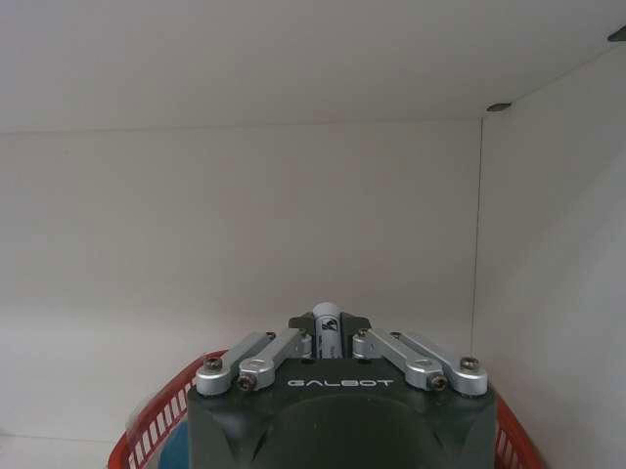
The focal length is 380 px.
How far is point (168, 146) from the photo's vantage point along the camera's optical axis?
1.155 ft

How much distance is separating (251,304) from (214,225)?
83 millimetres

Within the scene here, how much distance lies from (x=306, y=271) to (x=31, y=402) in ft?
1.10

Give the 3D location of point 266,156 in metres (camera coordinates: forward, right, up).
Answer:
(0.343, -0.037, 0.072)

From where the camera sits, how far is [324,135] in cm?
33.3

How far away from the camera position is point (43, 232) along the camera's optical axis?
37.7cm

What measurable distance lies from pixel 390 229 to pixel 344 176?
0.06 m

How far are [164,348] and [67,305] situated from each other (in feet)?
0.36

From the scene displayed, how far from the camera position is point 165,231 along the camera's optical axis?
1.193ft

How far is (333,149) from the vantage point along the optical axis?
0.33m

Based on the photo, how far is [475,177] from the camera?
321mm

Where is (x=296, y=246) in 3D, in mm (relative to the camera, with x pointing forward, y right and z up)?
(350, -10, -8)

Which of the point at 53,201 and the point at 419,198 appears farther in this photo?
the point at 53,201

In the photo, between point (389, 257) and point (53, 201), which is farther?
point (53, 201)

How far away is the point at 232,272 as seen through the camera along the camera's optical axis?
0.36m

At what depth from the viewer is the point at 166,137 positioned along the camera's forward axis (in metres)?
0.35

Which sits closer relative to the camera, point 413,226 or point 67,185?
point 413,226

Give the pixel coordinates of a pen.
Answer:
(326, 327)
